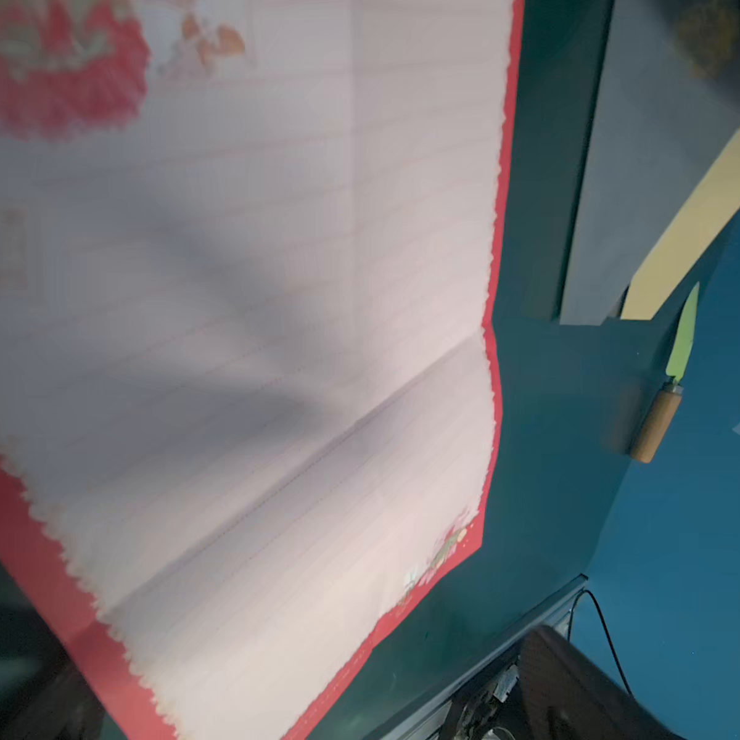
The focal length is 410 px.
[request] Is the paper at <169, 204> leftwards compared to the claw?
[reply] Yes
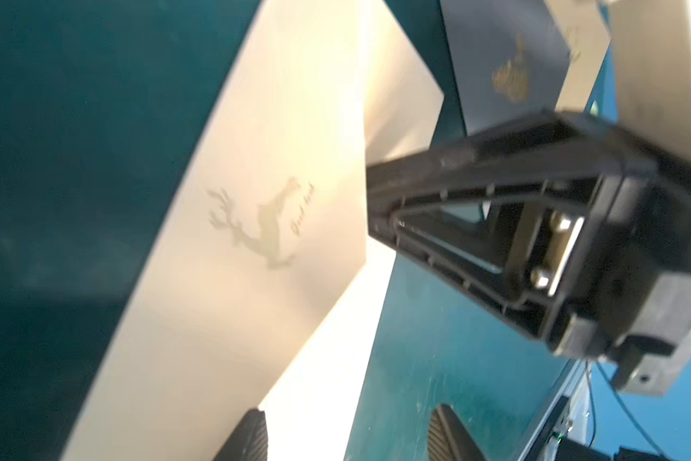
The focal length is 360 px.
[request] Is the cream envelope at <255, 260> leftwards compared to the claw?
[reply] Yes
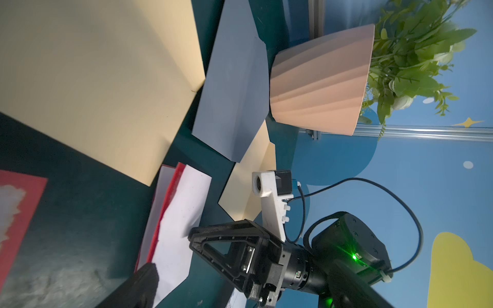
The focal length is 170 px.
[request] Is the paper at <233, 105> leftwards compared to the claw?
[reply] Yes
